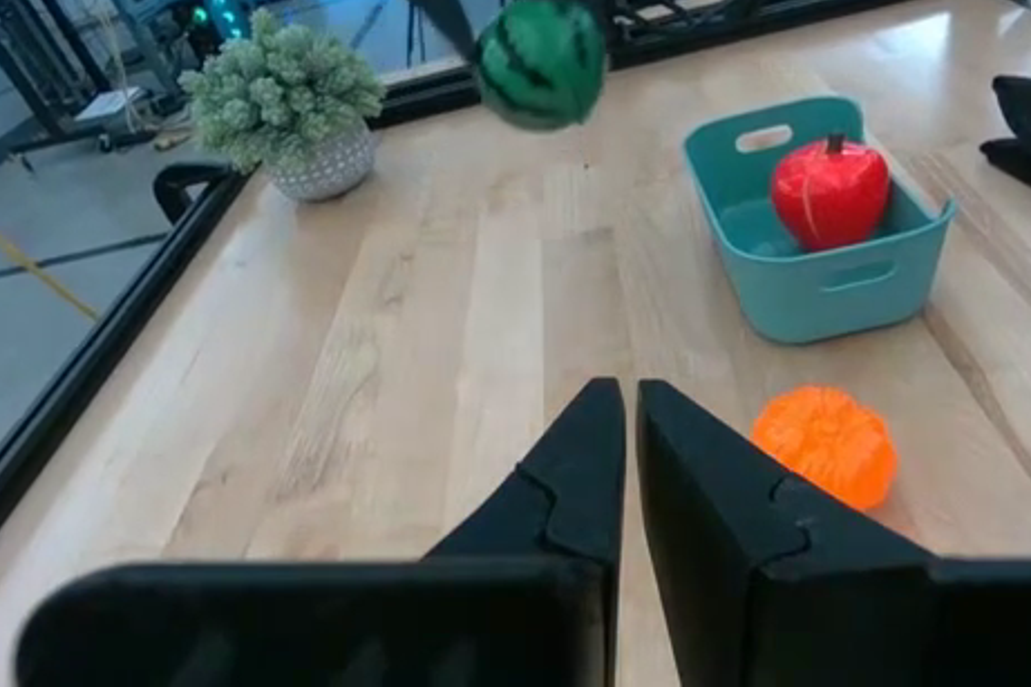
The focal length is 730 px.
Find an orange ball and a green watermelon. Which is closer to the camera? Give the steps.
Orange ball: pixel (817, 430), depth: about 26.3 cm
Green watermelon: pixel (544, 41), depth: about 30.9 cm
Compare the depths: 26.3 < 30.9
Closer to the camera: orange ball
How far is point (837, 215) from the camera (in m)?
0.367
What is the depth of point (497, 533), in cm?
6.2
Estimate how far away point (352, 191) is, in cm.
62.9
